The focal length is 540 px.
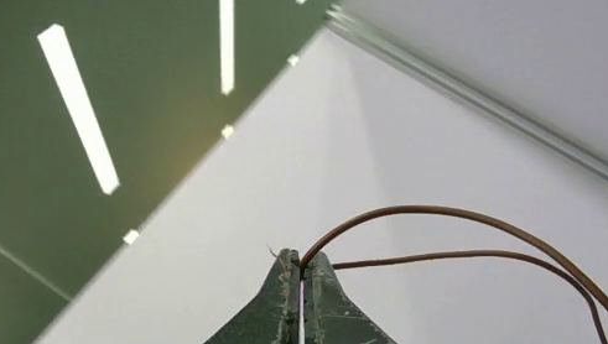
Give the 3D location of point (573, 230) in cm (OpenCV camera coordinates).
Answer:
(43.0, 9.4, 84.4)

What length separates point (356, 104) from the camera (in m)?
0.924

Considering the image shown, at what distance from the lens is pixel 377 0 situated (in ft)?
3.056

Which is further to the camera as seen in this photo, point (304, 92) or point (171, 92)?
point (171, 92)

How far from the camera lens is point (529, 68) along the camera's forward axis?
85.4cm

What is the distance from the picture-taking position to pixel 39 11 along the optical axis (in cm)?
116.0

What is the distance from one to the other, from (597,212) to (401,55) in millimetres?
423

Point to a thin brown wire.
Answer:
(476, 217)

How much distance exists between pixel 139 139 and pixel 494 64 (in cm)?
65.6

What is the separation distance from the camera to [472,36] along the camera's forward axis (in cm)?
87.3

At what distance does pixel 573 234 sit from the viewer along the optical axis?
84.1 centimetres

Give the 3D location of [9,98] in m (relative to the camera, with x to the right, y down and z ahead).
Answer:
(-0.567, -0.141, 1.031)

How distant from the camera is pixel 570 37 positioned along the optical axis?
2.552 ft

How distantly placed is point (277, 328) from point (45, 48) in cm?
118.0

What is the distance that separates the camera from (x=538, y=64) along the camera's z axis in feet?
2.760

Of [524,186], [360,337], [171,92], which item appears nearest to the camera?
[360,337]

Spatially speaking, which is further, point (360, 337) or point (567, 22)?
point (567, 22)

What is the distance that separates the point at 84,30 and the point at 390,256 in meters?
0.821
